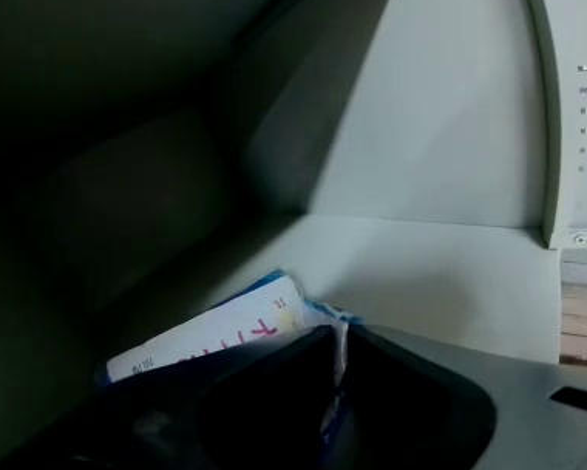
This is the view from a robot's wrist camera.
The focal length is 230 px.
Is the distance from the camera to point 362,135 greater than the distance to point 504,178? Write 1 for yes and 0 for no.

1

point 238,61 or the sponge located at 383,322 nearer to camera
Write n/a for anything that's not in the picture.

n/a

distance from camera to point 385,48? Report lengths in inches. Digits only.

4.5

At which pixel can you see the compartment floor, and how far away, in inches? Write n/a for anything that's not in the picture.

453,268, 4.6 inches

